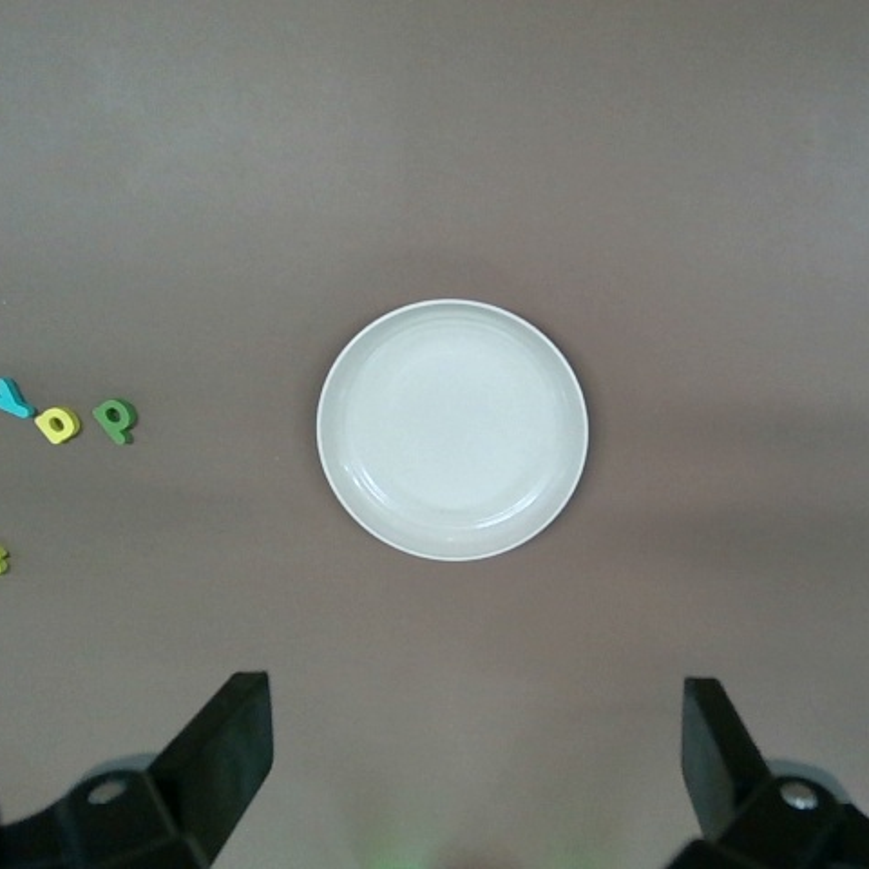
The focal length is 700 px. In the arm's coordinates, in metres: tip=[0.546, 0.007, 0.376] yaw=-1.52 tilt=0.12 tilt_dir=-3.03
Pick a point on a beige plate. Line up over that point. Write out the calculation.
Beige plate: at (455, 429)
Where the gripper would land: (505, 399)
Offset right in the picture ≈ -0.039 m
Offset up in the picture ≈ -0.023 m
Picture right, in the arm's axes = (cos(yaw), sin(yaw)) = (cos(-1.52), sin(-1.52)) = (0.051, -0.999)
Picture up, in the arm's axes = (-sin(yaw), cos(yaw)) = (0.999, 0.051)
Move = offset right × picture right + offset up × picture up = -0.039 × (0.051, -0.999) + (-0.023) × (0.999, 0.051) = (-0.025, 0.038) m
New position = tip + move = (0.546, 0.007) + (-0.025, 0.038) = (0.521, 0.045) m
Distance to move = √((-0.025)² + 0.038²) = 0.045 m
Lined up before moving (within 0.02 m)? 0.045 ≥ 0.02, so no
